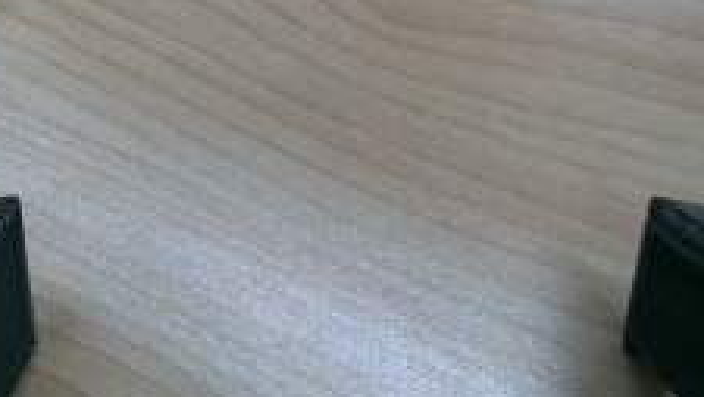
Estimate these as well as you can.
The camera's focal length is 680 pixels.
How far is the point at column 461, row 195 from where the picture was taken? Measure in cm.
11.5 centimetres
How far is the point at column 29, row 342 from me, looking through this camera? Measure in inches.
3.6 inches
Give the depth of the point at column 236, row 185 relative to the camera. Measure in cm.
11.1 centimetres
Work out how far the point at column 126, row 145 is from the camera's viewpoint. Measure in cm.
11.2 centimetres
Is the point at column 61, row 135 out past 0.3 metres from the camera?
no
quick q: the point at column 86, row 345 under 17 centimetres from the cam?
yes
